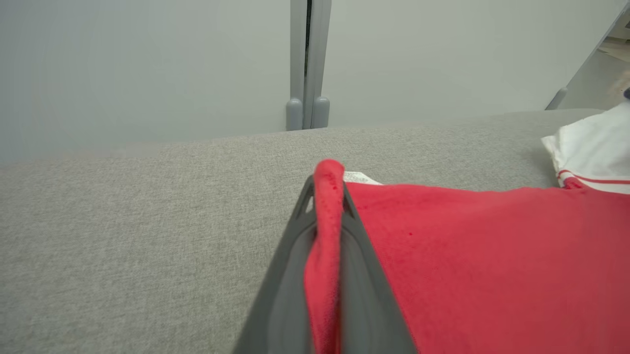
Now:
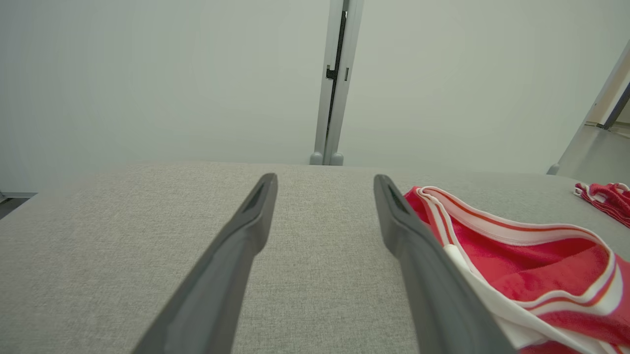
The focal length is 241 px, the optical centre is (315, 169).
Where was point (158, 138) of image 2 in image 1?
[57, 105]
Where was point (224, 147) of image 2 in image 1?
[161, 105]
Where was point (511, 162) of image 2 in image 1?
[522, 88]
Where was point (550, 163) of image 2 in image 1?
[557, 88]
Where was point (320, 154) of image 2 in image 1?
[298, 101]
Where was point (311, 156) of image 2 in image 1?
[287, 105]
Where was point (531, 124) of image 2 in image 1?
[553, 41]
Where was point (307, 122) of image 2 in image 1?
[277, 55]
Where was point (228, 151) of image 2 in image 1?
[169, 111]
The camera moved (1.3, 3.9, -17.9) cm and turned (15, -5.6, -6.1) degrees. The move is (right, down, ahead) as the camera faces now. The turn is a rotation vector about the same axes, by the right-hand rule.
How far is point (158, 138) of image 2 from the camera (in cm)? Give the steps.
In image 1: (57, 105)
Lens distortion: too large to triangulate
Estimated depth ≈ 67.7 cm
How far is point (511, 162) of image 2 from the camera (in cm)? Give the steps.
In image 1: (522, 88)
Lens distortion: too large to triangulate
Estimated depth ≈ 91.0 cm
